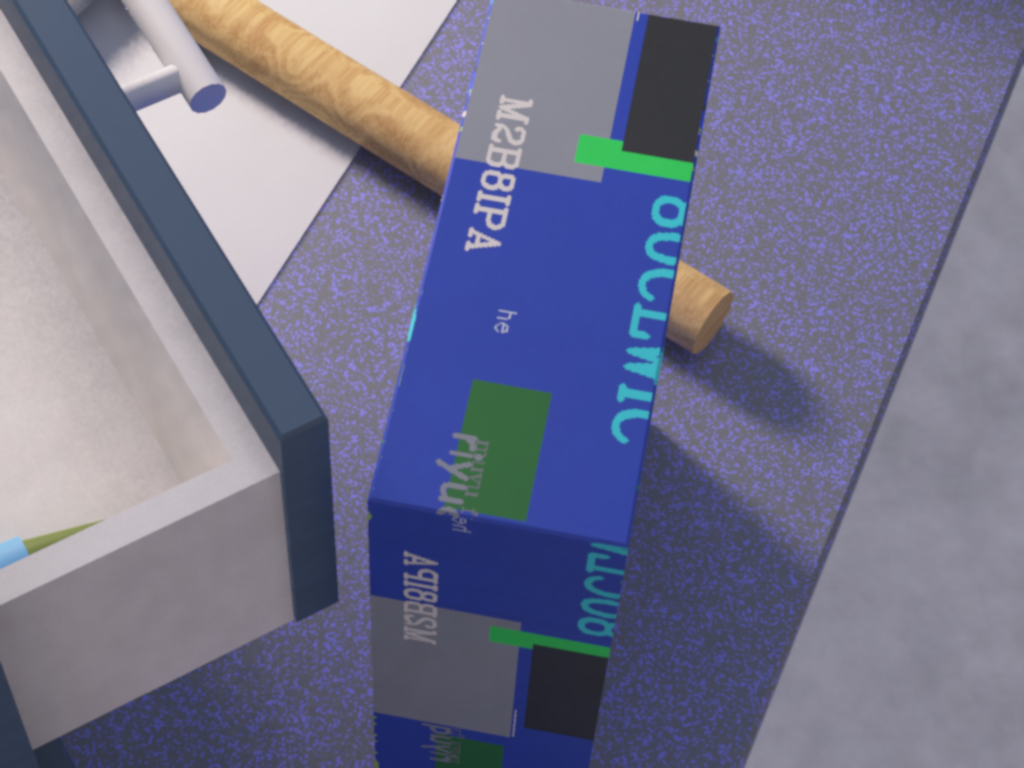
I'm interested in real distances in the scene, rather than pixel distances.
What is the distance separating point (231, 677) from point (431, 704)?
0.409ft

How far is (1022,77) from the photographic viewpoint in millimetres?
2079

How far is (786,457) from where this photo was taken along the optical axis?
30.41 inches

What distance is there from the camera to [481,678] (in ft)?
1.960

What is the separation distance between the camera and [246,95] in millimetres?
842

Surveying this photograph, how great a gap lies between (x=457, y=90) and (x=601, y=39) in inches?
10.02

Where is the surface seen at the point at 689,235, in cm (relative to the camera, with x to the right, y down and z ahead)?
(6.3, -5.3, 81.8)

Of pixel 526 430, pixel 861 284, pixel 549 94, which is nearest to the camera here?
pixel 526 430

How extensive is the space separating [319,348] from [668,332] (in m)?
0.119

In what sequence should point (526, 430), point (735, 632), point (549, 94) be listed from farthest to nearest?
point (735, 632), point (549, 94), point (526, 430)

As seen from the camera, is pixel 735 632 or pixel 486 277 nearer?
pixel 486 277

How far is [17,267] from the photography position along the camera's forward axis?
0.638 metres

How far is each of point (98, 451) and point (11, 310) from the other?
0.052 meters

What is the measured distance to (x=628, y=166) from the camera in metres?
0.577

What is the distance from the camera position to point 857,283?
2.658 ft

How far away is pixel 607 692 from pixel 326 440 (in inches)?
9.27

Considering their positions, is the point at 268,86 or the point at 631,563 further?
the point at 268,86

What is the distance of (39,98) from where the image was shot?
0.575m

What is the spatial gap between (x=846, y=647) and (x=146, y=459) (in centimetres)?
123.6

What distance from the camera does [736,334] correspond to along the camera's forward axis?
2.615 ft

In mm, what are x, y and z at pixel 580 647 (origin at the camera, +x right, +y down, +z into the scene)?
(17, 65, 571)

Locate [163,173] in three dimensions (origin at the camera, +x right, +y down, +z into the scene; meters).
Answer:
(-0.082, -0.050, 0.543)
